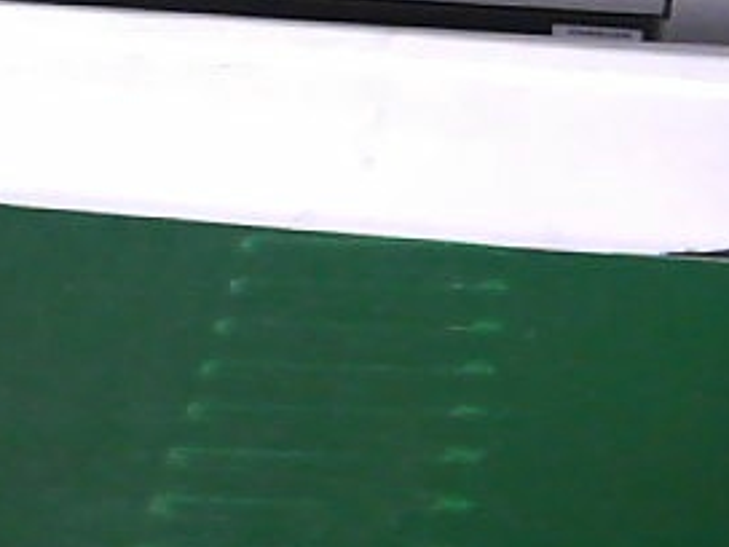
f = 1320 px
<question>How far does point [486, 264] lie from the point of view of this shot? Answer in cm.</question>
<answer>38.0 cm</answer>
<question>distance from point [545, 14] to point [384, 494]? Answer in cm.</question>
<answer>29.2 cm</answer>
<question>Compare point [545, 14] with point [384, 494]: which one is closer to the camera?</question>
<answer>point [384, 494]</answer>
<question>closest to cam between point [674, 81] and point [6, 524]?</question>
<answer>point [6, 524]</answer>
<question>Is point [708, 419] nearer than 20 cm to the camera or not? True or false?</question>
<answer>false</answer>
